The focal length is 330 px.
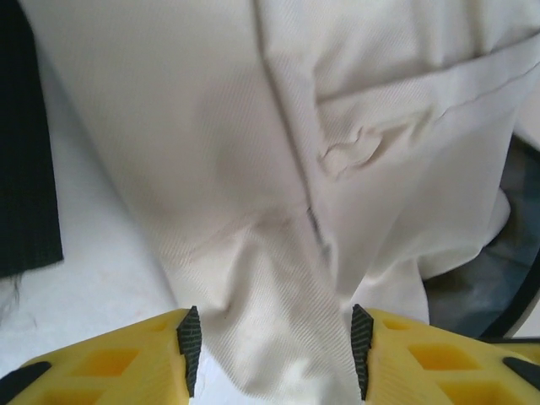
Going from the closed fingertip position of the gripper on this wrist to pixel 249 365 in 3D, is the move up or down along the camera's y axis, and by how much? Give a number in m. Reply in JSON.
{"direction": "down", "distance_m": 0.036}

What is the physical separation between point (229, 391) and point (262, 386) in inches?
1.47

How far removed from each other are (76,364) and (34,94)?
0.081 meters

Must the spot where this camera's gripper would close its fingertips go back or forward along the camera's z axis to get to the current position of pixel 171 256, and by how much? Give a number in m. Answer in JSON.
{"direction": "forward", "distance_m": 0.035}

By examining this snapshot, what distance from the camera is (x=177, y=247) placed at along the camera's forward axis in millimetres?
128

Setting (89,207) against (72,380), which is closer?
(72,380)

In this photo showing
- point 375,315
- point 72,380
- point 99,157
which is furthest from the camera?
point 99,157

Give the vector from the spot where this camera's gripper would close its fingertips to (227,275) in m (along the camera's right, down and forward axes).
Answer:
(-0.020, -0.004, 0.043)

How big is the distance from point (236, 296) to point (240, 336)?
17mm

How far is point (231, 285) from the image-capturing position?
0.137 m

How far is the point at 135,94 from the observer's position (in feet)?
0.371

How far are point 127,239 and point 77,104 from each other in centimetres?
5.0

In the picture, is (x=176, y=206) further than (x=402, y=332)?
Yes

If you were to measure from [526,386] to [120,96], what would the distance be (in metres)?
0.128

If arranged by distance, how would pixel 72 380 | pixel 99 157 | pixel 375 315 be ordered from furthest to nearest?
1. pixel 99 157
2. pixel 375 315
3. pixel 72 380

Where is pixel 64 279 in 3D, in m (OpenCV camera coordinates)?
(-0.070, 0.027, 0.112)

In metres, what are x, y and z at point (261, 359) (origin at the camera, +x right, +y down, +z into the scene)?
(-0.004, 0.069, 0.143)

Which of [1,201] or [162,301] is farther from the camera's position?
[162,301]

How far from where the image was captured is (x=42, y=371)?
61mm

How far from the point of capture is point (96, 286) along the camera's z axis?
12.0 cm

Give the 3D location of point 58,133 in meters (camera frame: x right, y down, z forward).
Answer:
(-0.068, -0.021, 0.106)

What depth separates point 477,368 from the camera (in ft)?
0.199

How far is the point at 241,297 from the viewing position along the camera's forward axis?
0.137 m

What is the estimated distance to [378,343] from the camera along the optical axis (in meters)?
0.073

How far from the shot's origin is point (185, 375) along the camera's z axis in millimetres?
81

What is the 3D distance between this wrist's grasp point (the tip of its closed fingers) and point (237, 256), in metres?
0.047
